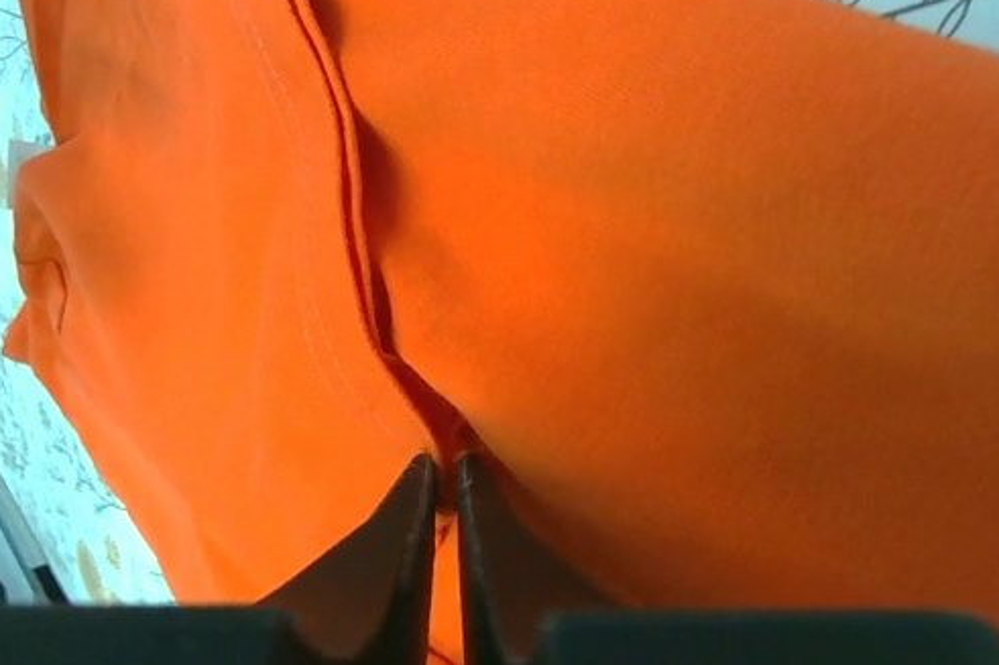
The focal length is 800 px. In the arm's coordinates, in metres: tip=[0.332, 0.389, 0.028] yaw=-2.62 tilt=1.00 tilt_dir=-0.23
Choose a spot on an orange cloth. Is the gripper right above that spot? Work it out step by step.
Orange cloth: at (426, 153)
Where the gripper would land: (459, 469)
Offset right in the picture ≈ -0.006 m
Offset up in the picture ≈ 0.058 m
Picture right, in the arm's axes = (cos(yaw), sin(yaw)) = (cos(-2.62), sin(-2.62)) = (-0.867, -0.498)
Picture up, in the arm's axes = (-sin(yaw), cos(yaw)) = (0.498, -0.867)
Move = offset right × picture right + offset up × picture up = -0.006 × (-0.867, -0.498) + 0.058 × (0.498, -0.867) = (0.034, -0.047) m
Goal = tip + move = (0.332, 0.389) + (0.034, -0.047) = (0.366, 0.342) m
Length of the move = √(0.034² + (-0.047)²) = 0.058 m
Lined up (within 0.02 m)? 0.058 ≥ 0.02, so no
